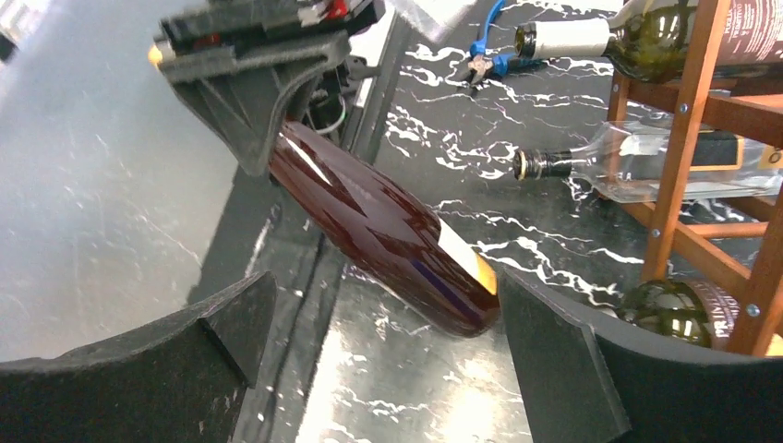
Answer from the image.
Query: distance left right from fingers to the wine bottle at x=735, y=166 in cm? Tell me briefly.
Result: About 30.8 cm to the right, I think.
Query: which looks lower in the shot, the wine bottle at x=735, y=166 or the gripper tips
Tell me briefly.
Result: The gripper tips are lower in the shot.
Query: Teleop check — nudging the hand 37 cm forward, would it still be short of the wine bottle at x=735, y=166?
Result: No.
